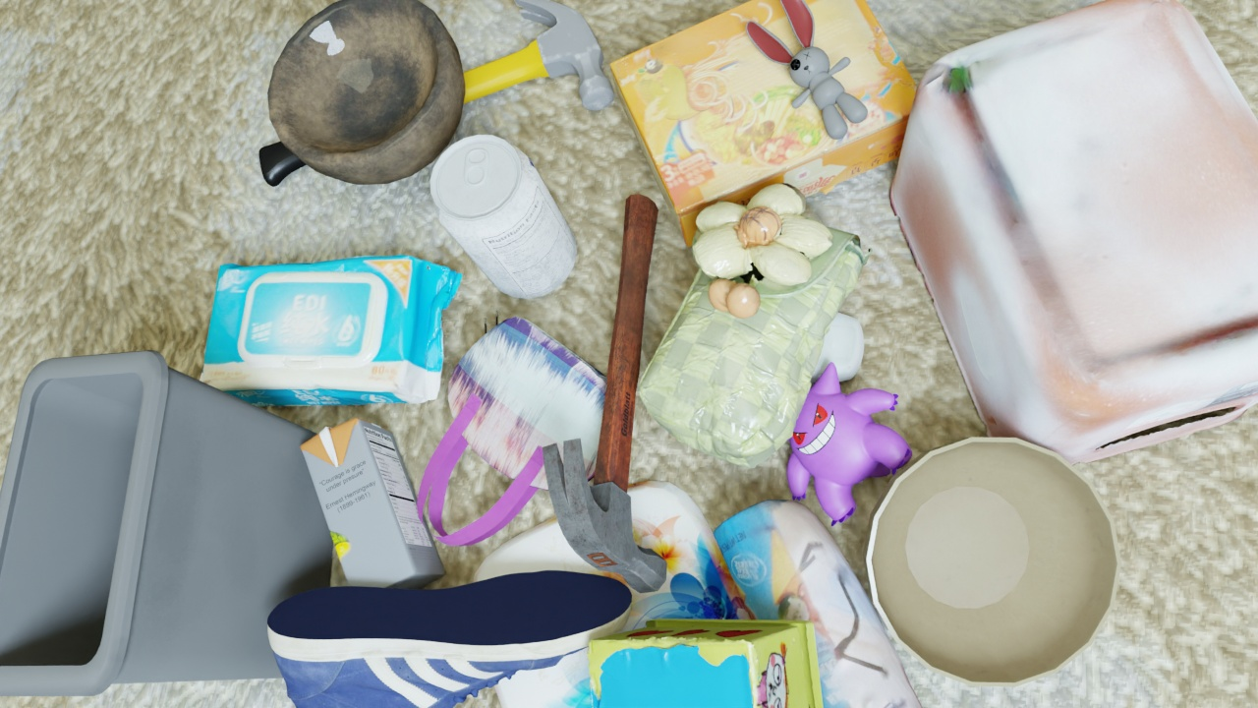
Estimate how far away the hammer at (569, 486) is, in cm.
63.8
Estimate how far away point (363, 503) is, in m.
0.641
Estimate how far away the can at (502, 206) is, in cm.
68.0
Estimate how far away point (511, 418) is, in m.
0.637
